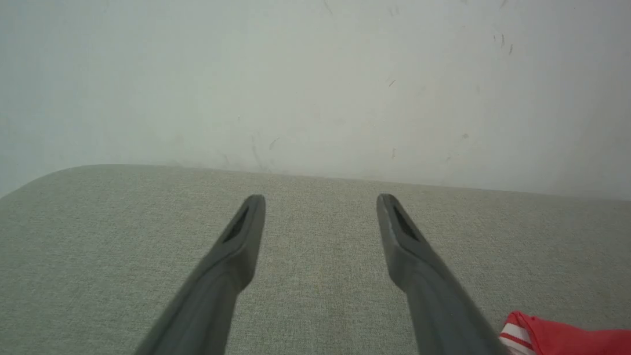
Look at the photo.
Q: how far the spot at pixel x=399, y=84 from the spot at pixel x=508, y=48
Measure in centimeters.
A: ~17.7 centimeters
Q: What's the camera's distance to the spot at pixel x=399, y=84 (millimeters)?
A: ~461 millimeters
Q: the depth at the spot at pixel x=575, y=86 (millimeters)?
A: ~438 millimeters
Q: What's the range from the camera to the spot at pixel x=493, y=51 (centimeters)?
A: ~42.0 centimeters
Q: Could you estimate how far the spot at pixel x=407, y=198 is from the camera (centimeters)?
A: ~35.9 centimeters
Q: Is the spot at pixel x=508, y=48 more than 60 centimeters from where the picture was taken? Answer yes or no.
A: No
